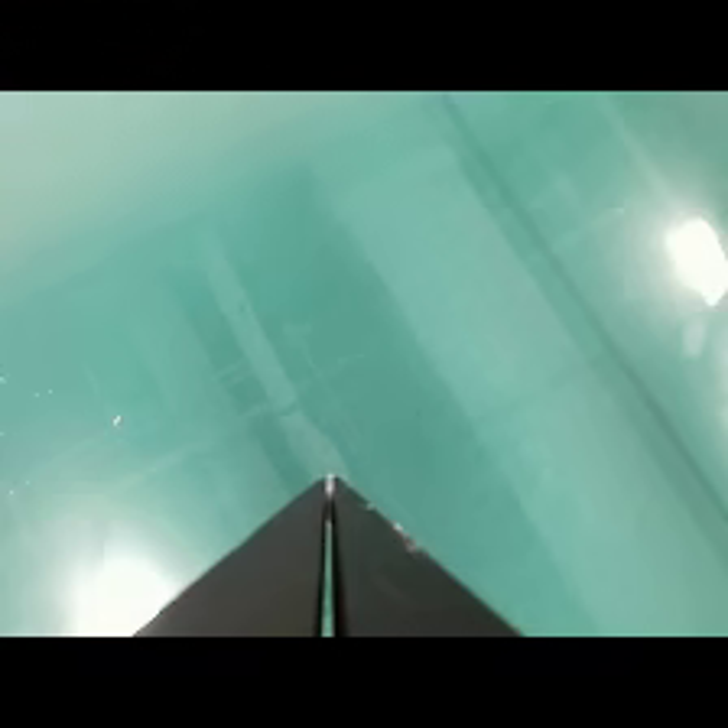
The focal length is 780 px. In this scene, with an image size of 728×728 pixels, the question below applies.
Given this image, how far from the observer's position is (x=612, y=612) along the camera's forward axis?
1.531ft

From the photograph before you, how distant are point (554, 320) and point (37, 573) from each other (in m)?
0.356

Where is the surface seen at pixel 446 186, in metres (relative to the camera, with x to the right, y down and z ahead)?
(0.074, -0.131, 0.539)

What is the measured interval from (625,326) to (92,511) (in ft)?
1.177

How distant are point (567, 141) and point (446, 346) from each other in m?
0.183

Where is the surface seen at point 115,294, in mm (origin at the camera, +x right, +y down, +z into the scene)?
(-143, -53, 499)

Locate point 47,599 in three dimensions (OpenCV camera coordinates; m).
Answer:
(-0.167, 0.128, 0.447)

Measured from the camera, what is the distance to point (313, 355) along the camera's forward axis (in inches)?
19.55

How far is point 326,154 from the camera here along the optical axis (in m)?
0.539

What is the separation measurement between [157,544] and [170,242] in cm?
19.4

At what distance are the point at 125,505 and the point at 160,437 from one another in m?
0.045

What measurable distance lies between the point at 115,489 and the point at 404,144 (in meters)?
0.303

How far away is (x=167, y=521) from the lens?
1.520 feet

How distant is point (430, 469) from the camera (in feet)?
1.578

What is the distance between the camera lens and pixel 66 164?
0.521 m

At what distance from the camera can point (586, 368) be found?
50.6 centimetres

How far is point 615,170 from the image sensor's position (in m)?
0.552

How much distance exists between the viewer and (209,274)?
507mm
